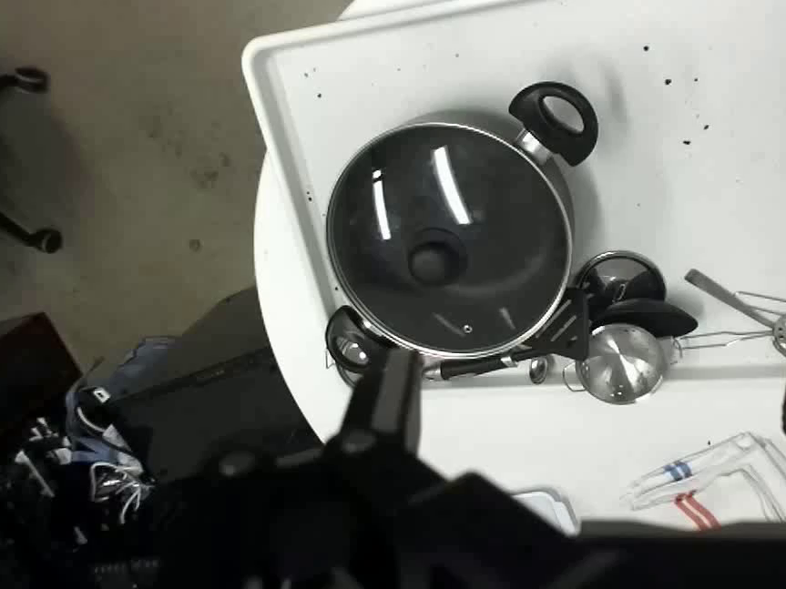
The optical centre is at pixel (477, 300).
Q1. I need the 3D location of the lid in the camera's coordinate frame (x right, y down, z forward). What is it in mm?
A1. 14, -82, 654

